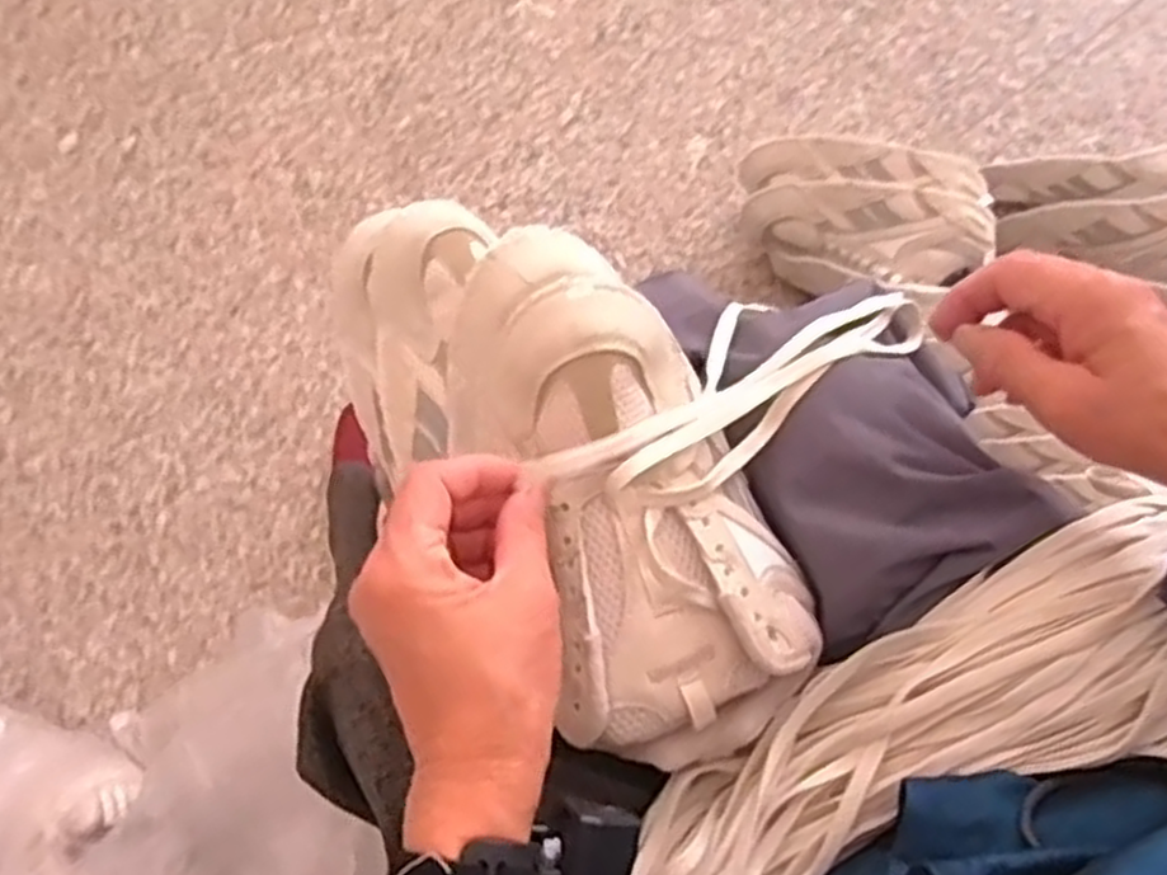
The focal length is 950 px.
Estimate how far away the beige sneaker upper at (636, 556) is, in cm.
42.1
